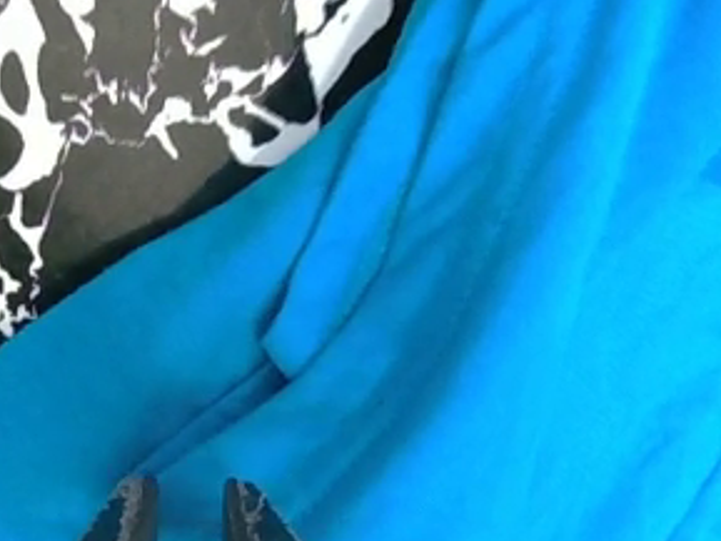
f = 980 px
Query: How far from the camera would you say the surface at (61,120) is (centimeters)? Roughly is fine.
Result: about 16 cm
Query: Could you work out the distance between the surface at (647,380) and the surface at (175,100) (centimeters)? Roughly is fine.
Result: about 13 cm
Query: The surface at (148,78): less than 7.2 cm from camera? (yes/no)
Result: no
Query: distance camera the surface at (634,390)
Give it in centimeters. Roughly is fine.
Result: about 24 cm
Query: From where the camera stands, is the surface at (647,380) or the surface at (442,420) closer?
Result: the surface at (442,420)
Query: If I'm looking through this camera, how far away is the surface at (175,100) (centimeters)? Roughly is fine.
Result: about 17 cm
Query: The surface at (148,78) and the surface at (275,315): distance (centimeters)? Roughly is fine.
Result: about 5 cm
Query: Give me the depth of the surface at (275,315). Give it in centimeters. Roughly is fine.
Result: about 18 cm
